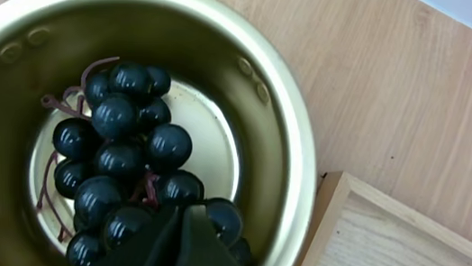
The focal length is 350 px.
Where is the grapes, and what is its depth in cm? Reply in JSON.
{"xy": [118, 118], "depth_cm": 15.3}
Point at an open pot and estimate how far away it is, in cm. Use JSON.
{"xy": [294, 141], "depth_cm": 14.9}
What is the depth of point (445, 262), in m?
0.21
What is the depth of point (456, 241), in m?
0.20
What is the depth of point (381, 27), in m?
0.25
